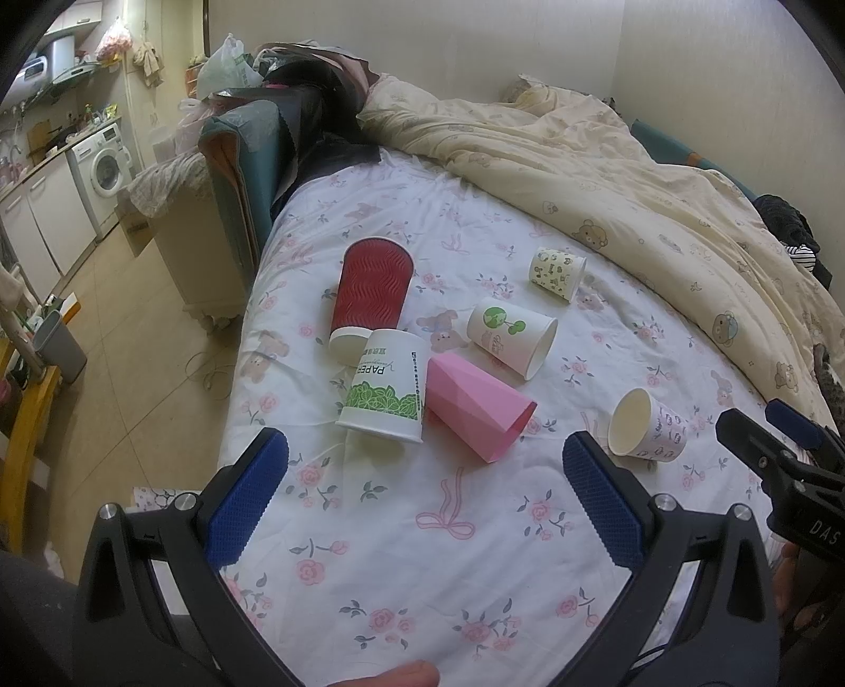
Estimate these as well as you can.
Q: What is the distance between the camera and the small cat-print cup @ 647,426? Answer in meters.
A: I'd say 0.237m.
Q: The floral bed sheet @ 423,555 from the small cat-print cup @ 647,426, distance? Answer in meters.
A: Approximately 0.223m.
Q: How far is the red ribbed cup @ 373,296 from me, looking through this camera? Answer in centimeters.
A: Depth: 31.8cm.
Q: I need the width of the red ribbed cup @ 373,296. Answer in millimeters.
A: 73mm, roughly.
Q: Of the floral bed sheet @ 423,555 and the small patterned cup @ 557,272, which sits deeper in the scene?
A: Probably the small patterned cup.
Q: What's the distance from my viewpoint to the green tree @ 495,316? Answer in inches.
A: About 12.7in from the camera.
